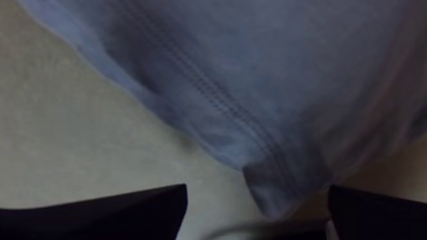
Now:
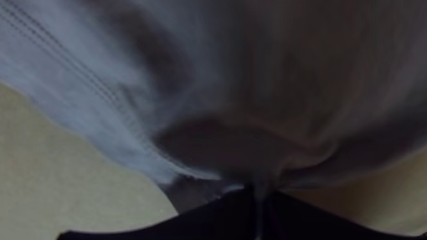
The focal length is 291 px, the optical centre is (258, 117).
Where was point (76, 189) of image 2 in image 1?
[112, 153]
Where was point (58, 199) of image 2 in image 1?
[89, 166]
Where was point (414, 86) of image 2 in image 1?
out of view
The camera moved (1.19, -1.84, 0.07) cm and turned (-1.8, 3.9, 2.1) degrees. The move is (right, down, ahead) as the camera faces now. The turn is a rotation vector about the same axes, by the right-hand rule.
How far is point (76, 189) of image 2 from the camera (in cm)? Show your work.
Same point in image 1: (112, 153)
Lens distortion: too large to triangulate
Depth: about 11.4 cm
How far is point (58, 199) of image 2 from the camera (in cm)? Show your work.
Same point in image 1: (89, 166)
Lens distortion: too large to triangulate
Depth: about 11.9 cm
